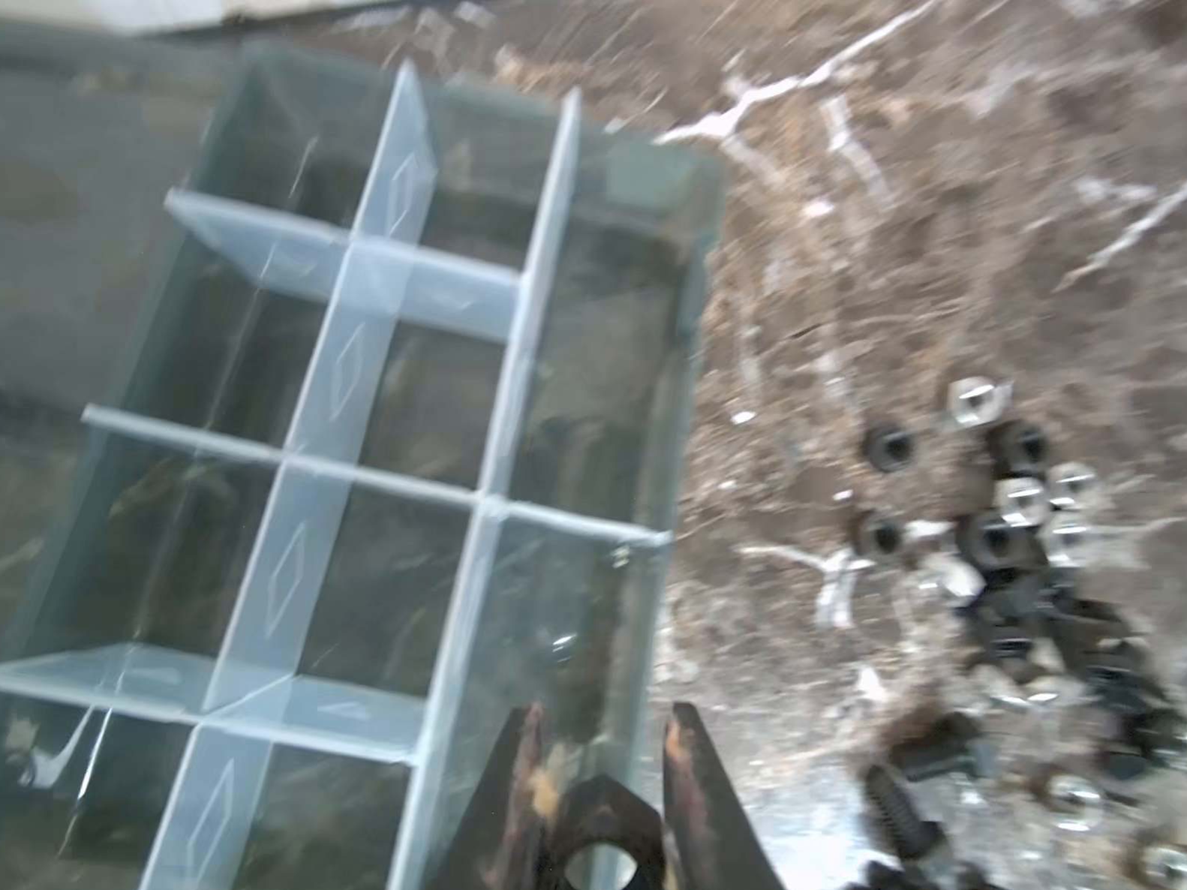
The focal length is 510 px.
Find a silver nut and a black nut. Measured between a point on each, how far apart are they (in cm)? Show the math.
Silver nut: at (1023, 501), depth ≈ 23.6 cm
Black nut: at (1018, 445), depth ≈ 23.8 cm
Difference in the image plane ≈ 2.5 cm
Depth difference = 23.8 - 23.6 = 0.2 cm
Distance = √(difference in the image plane² + depth difference²) = √(2.5² + 0.2²) = 2.5 cm
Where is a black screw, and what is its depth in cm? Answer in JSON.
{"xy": [953, 748], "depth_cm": 20.1}
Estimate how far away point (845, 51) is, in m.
0.287
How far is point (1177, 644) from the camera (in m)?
0.236
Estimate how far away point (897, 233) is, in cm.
26.6
